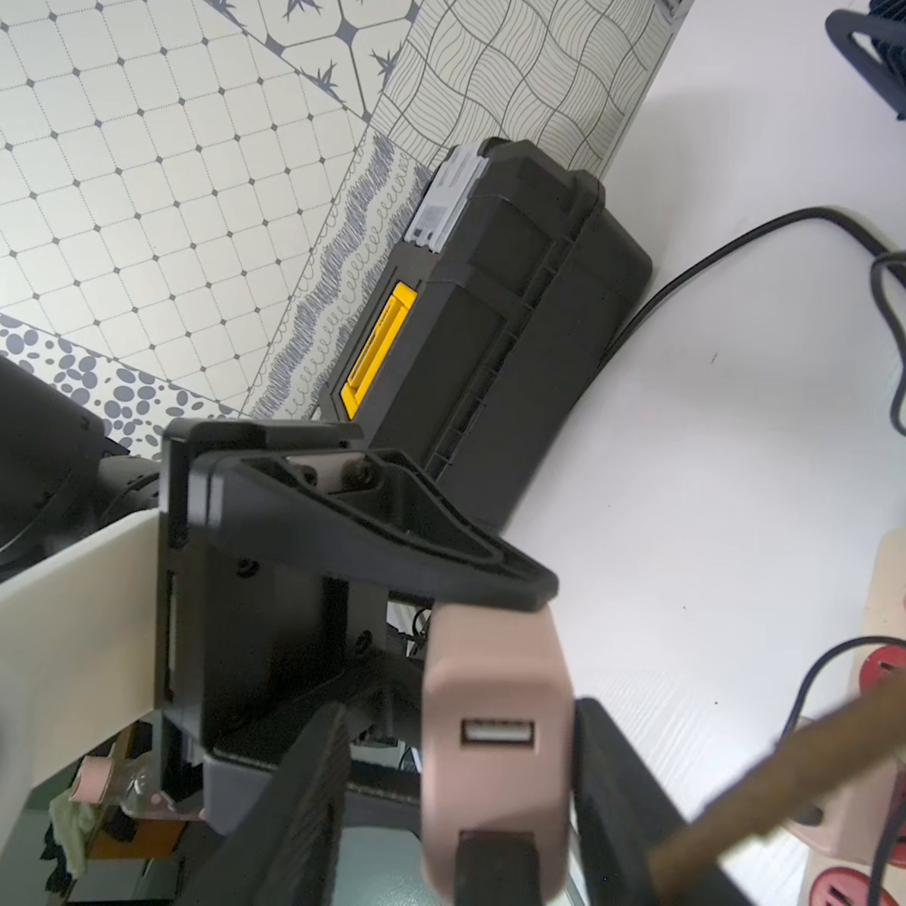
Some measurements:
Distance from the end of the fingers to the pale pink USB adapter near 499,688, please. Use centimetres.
1.6 centimetres
